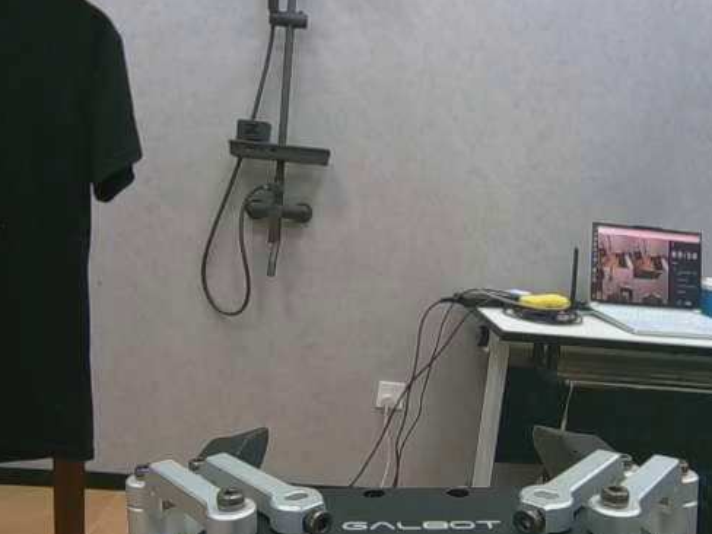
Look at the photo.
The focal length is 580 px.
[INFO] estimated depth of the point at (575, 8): 171 centimeters
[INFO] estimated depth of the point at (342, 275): 178 centimeters
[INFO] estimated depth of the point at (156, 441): 181 centimeters
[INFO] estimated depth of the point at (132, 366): 178 centimeters
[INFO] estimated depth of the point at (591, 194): 177 centimeters
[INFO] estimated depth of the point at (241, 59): 170 centimeters
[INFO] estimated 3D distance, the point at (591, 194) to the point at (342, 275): 81 centimeters
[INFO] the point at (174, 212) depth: 174 centimeters
